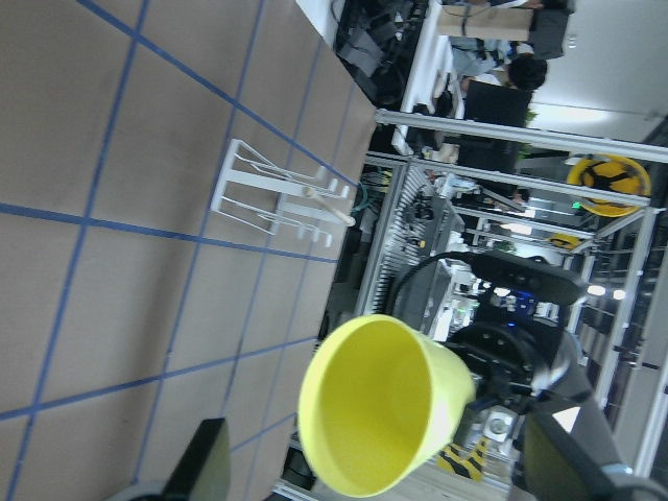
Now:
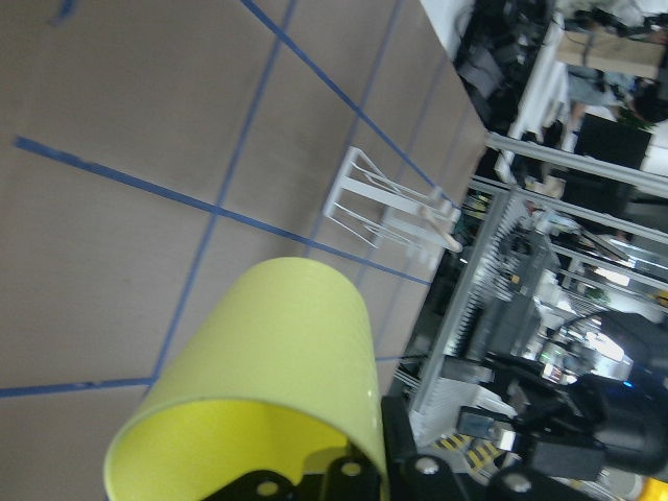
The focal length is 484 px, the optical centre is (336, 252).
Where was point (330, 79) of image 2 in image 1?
[196, 73]
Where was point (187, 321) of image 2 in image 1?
[72, 340]
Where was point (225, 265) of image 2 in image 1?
[107, 276]
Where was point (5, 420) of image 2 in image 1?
out of view
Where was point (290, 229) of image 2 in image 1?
[176, 229]
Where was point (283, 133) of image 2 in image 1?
[151, 133]
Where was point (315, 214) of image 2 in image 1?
[202, 210]
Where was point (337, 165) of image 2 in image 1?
[220, 159]
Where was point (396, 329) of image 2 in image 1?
[309, 310]
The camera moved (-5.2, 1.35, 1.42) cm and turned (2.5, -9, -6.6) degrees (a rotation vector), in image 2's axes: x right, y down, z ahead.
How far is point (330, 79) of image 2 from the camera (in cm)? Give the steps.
Same point in image 1: (196, 73)
Lens distortion: small
Corrected for the turn = (196, 73) rotated by (-2.5, 9, 6.6) degrees = (296, 91)
Parallax in x = 296 - 330 = -34 px
Pixels from centre = 296 - 336 = -40 px
Depth = (focal length * move right - pixels from centre * move ahead) / parallax = (484 * (-5.2) - (-40) * 1.42) / (-34) = (-2516.8 - (-56.8)) / (-34) = -2460 / (-34) = 72.4 cm
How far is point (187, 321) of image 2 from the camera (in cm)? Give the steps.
Same point in image 1: (72, 340)
Lens distortion: small
Corrected for the turn = (72, 340) rotated by (-2.5, 9, 6.6) degrees = (153, 330)
Parallax in x = 153 - 187 = -34 px
Pixels from centre = 153 - 336 = -183 px
Depth = (focal length * move right - pixels from centre * move ahead) / parallax = (484 * (-5.2) - (-183) * 1.42) / (-34) = (-2516.8 - (-259.86)) / (-34) = -2256.94 / (-34) = 66.4 cm
